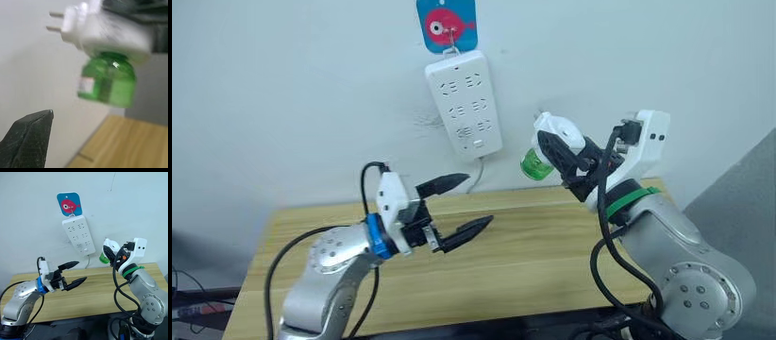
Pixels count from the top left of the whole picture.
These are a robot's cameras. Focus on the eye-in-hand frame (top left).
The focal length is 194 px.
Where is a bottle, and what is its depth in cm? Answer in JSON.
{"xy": [109, 79], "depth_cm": 11.8}
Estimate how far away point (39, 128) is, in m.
0.083
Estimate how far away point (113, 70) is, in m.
0.116
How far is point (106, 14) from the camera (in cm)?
11.0
